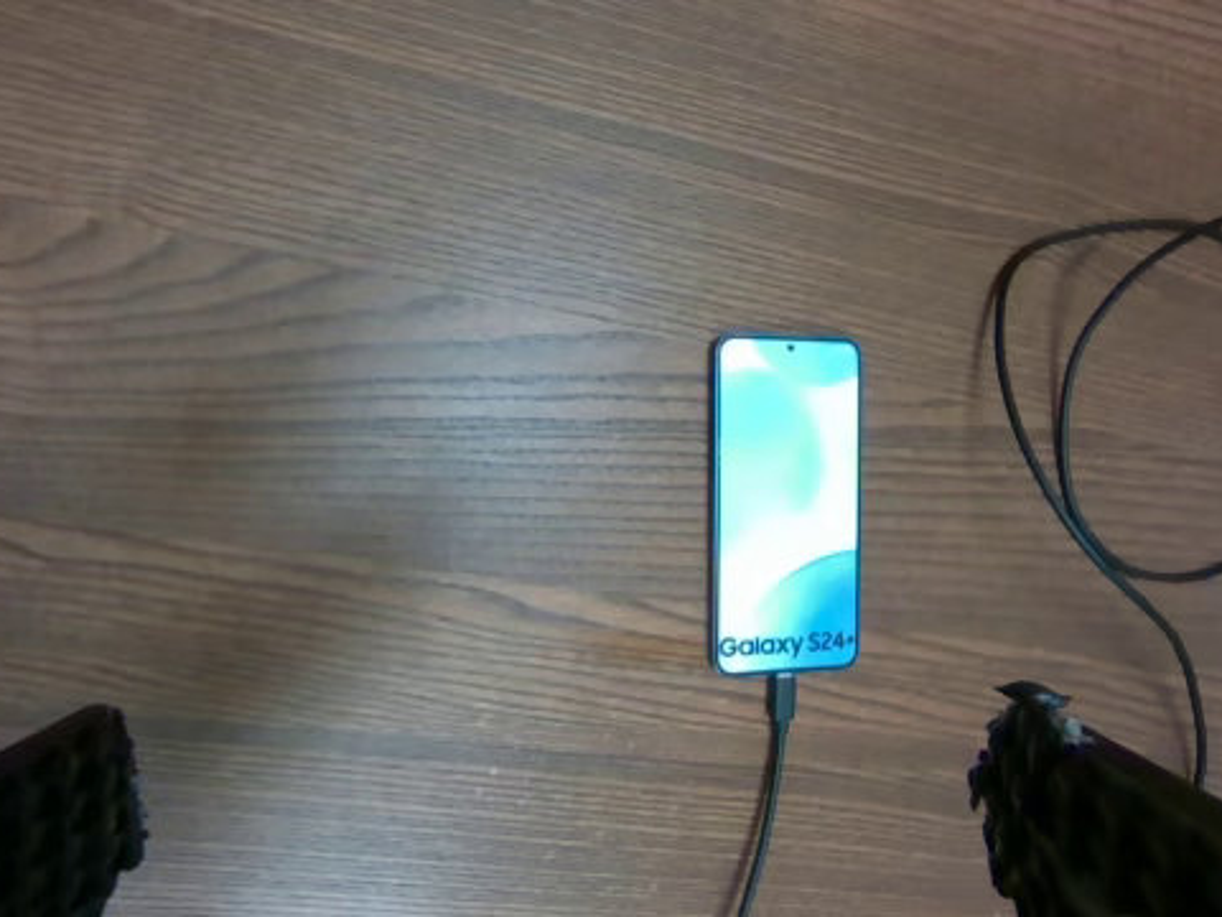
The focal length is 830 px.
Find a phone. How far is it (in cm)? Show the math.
Location: (785, 380)
Opposite edges: (785, 337), (785, 671)
Apparent size = 671 − 337 = 334 px
Actual size ≈ 15.7 cm
Depth = focal length × actual size ÷ apparent size = 830 × 15.7 ÷ 334 = 39.0 cm
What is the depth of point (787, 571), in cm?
39.0
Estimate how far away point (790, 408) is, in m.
0.39
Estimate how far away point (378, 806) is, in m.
0.35
